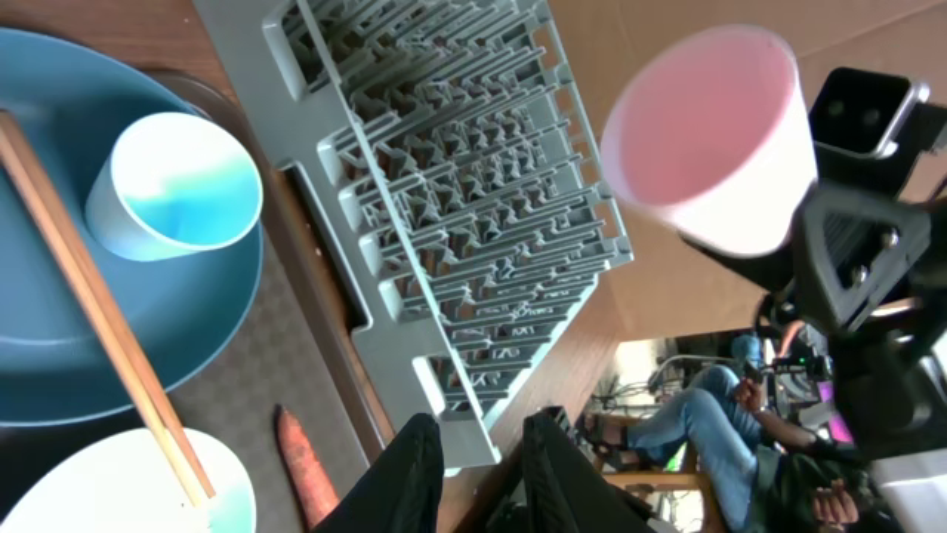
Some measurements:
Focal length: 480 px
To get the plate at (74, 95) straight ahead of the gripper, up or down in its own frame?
up

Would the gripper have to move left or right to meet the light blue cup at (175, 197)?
left

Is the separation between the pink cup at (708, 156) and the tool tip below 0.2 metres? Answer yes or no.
yes

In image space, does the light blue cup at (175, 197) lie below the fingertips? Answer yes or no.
no

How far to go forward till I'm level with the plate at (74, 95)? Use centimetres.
21.8 centimetres

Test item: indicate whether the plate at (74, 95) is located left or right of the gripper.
left

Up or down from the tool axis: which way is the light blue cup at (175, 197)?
down

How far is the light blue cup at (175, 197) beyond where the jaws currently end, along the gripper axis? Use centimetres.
22.3 centimetres

